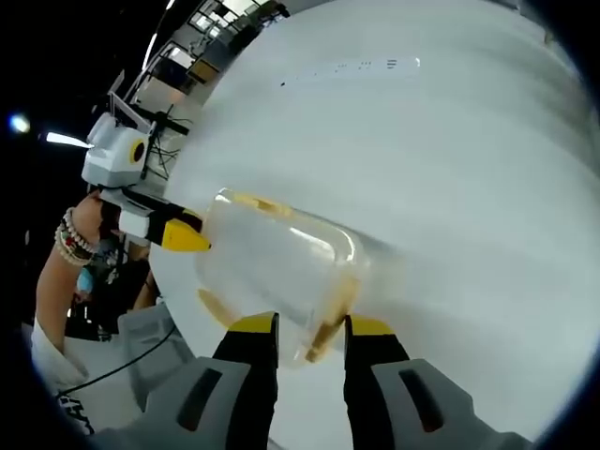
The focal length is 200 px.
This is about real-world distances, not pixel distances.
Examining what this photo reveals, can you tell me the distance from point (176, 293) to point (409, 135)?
1.733 feet

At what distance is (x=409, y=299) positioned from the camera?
0.145m

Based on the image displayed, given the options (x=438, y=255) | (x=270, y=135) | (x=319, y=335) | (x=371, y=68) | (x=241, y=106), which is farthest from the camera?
(x=241, y=106)

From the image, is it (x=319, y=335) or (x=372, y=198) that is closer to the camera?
(x=319, y=335)

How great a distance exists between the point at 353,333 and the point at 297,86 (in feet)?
1.185

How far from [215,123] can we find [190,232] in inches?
16.98

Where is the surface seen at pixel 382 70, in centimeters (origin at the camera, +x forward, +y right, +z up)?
(19.8, 10.4, 22.1)

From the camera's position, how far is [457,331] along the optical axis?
0.373ft

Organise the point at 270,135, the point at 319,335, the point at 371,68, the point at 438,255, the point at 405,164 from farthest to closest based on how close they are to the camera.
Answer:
1. the point at 270,135
2. the point at 371,68
3. the point at 405,164
4. the point at 438,255
5. the point at 319,335

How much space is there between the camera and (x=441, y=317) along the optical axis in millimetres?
126

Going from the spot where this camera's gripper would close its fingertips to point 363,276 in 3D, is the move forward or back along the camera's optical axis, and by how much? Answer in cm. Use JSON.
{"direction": "forward", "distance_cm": 4.4}

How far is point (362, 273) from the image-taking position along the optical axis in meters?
0.172

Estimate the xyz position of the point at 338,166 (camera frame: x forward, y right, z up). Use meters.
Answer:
(0.207, 0.034, 0.068)

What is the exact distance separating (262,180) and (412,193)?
19.7cm

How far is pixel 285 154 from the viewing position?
0.257 meters

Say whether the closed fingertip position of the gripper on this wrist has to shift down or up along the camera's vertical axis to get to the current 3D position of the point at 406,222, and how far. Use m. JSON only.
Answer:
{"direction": "up", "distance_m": 0.061}

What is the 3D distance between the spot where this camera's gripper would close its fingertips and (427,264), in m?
0.093

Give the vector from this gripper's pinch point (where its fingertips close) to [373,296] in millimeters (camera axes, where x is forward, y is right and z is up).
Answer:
(35, 47, -5)

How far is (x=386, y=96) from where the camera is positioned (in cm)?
18.9

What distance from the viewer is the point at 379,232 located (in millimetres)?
172

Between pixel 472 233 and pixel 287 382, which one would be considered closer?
pixel 472 233

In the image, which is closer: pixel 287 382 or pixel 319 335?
pixel 319 335

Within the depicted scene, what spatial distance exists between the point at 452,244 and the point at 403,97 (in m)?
0.172

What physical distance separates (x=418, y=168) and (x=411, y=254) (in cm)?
8.1

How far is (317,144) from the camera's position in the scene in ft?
0.755

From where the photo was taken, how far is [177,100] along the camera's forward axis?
3.627 m

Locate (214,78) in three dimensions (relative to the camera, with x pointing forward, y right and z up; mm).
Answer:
(3201, -2154, 3456)
